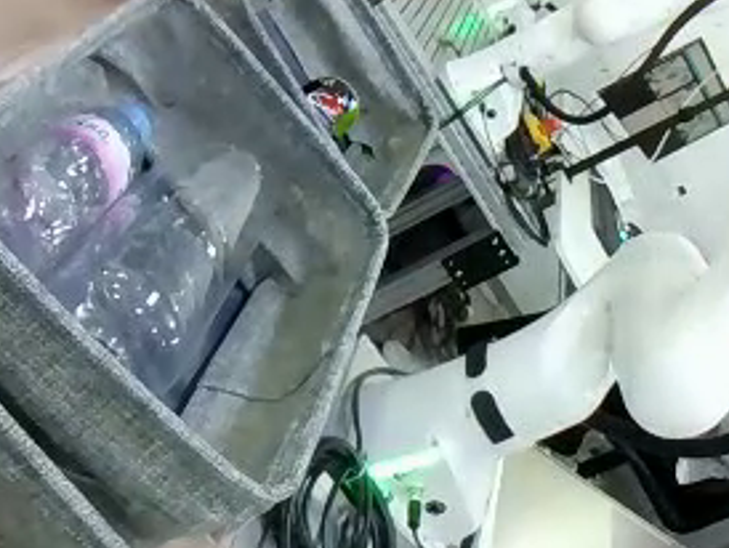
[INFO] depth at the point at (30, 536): 36.1 centimetres
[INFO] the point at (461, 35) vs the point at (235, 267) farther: The point at (461, 35)
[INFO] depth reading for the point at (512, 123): 217.7 centimetres
